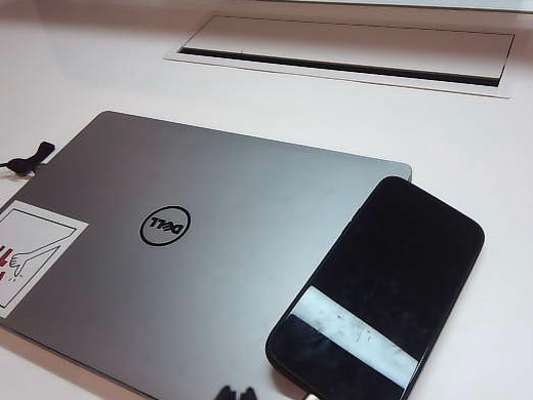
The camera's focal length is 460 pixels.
which way does the silver laptop need to move to get to the black phone? left or right? Right.
So the gripper opens to 3.4 cm. Is the black phone narrow enough for it? (yes/no) No.
